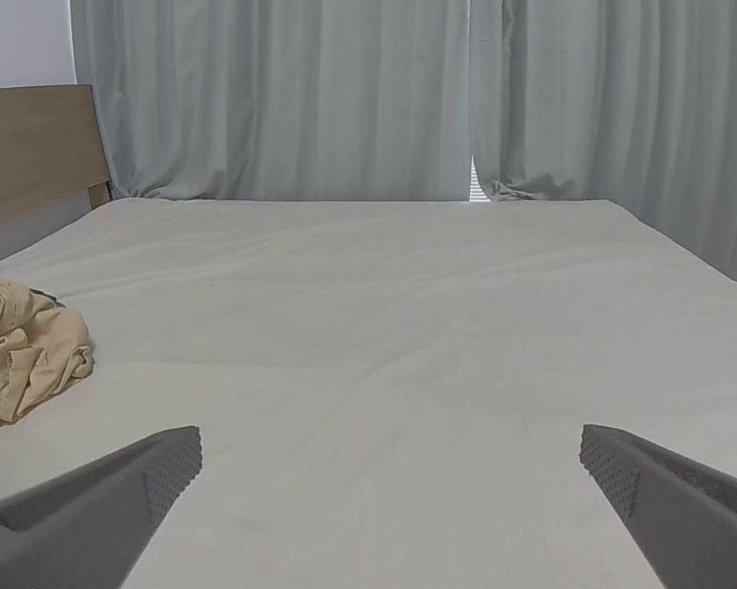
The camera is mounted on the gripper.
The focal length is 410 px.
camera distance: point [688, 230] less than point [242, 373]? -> No
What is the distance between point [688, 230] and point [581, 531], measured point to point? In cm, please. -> Roughly 154.2 centimetres
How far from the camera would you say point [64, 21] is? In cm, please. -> Roughly 115.2 centimetres
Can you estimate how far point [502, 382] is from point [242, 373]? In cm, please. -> Roughly 36.0 centimetres
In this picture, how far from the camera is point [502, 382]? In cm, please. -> Roughly 53.8 centimetres
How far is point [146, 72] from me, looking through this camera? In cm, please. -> Roughly 129.2 centimetres
